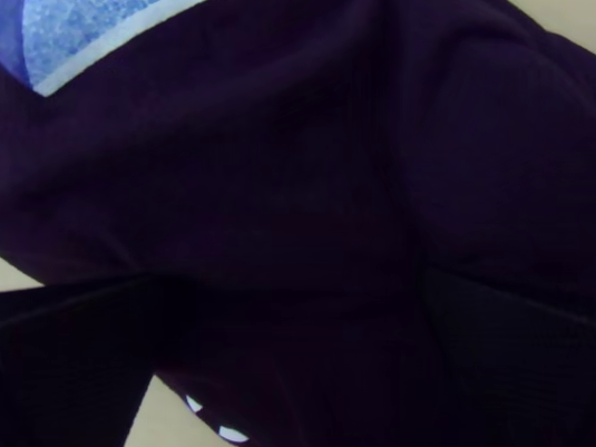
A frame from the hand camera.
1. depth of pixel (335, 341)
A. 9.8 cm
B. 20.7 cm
A
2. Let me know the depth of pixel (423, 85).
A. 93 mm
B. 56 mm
A
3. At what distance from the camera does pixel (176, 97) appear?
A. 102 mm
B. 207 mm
A
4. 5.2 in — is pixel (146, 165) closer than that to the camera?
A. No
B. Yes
B
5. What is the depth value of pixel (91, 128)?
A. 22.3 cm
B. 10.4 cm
B
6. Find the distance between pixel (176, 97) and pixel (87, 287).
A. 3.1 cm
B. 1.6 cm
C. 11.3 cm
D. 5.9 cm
D
